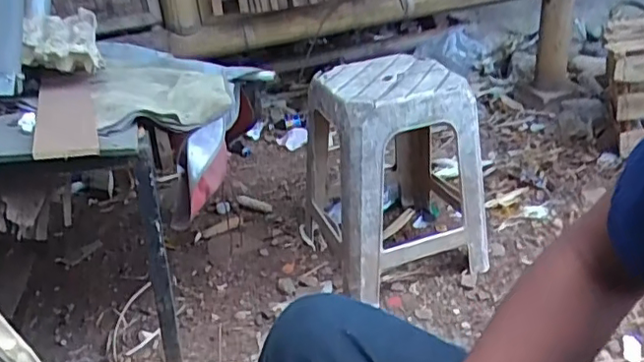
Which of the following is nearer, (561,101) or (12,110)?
(12,110)

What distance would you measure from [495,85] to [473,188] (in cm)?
141.7

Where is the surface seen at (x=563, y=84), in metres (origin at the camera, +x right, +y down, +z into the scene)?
(0.979, -0.393, 2.386)

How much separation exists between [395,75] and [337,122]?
0.227 metres

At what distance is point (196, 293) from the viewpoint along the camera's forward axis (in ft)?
4.717

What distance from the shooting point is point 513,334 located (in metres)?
0.430

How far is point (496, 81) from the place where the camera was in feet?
8.793

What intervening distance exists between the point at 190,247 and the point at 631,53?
140.4 cm

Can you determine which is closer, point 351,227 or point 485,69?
point 351,227

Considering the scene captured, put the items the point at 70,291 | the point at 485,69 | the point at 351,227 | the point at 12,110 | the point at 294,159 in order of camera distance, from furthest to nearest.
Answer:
the point at 485,69 > the point at 294,159 > the point at 70,291 > the point at 351,227 > the point at 12,110

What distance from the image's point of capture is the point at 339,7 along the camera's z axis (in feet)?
7.051

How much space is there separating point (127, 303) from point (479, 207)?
0.862m

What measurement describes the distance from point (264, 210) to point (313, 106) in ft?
1.734

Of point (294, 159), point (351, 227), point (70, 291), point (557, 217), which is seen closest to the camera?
point (351, 227)

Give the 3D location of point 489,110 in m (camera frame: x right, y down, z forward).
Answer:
(0.679, -0.285, 2.382)

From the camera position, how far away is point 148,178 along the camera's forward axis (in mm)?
911

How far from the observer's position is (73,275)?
5.028 ft

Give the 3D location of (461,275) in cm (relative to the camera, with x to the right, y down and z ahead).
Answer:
(33.2, 22.6, 140.3)

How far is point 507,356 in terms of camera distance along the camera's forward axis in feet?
1.394

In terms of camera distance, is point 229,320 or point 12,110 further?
point 229,320

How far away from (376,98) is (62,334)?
0.876 m

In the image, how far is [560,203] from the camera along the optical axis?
170.7cm

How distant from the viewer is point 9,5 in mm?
894
